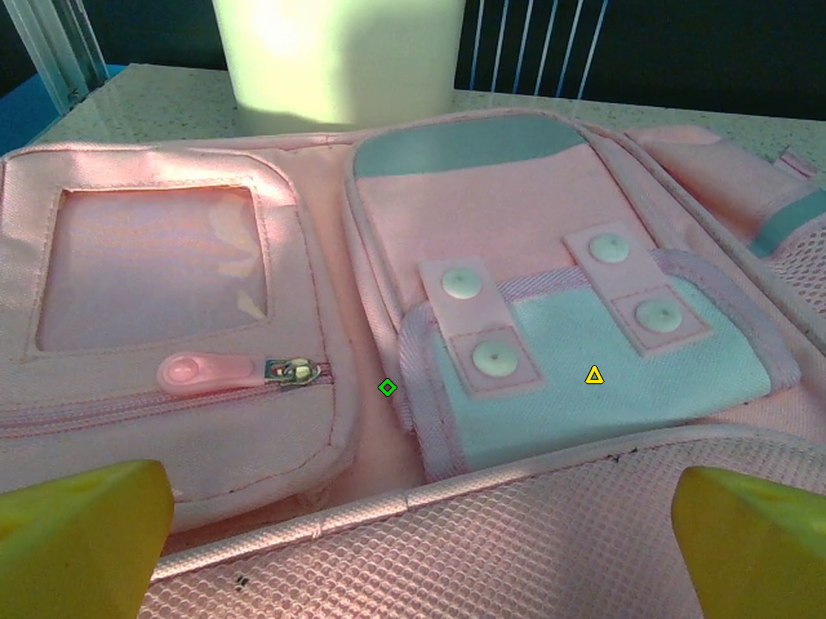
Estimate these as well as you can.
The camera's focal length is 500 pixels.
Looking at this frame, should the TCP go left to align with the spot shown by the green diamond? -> yes
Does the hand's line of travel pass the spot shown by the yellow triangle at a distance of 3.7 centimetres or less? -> no
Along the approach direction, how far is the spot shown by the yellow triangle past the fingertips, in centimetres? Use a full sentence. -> The axial distance from the jaws to the spot shown by the yellow triangle is 6.0 centimetres.
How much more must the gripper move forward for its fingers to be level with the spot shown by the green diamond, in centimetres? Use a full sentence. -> The forward offset of the spot shown by the green diamond from the gripper's fingertips along the gripper's axis is 6.6 centimetres.
